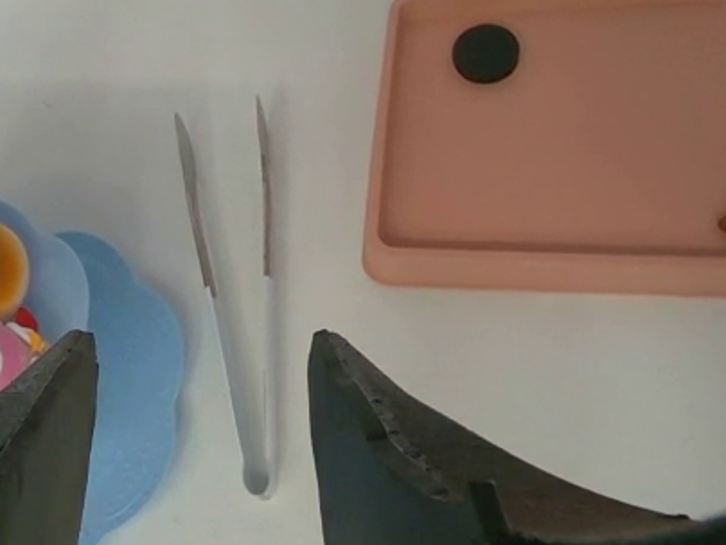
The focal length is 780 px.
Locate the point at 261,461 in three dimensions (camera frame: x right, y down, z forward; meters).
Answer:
(-0.067, 0.121, 0.497)

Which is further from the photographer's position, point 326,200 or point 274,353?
point 326,200

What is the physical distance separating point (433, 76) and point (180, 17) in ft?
0.754

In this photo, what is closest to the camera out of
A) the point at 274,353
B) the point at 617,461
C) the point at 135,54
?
the point at 617,461

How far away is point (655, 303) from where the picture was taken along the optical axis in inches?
20.76

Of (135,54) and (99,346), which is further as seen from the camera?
(135,54)

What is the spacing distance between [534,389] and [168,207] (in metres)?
0.288

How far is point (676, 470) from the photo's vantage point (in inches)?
19.17

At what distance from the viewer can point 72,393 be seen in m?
0.115

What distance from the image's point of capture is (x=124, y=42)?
2.121ft

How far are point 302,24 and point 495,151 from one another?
0.198 metres

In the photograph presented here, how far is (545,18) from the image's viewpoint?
0.605 meters

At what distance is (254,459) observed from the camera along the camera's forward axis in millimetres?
497

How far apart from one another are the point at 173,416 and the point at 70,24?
0.382 meters

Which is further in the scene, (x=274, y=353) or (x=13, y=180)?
(x=13, y=180)

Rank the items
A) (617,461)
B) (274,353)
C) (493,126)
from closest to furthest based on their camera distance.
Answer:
1. (617,461)
2. (274,353)
3. (493,126)

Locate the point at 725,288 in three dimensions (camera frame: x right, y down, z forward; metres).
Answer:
(0.213, 0.009, 0.516)

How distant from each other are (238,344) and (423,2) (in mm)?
294

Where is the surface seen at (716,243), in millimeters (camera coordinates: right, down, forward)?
(212, -18, 525)

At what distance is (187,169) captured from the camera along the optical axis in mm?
587

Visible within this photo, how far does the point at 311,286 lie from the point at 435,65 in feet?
0.632

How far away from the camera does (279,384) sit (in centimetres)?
51.8

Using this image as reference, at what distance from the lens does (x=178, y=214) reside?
57.4 cm
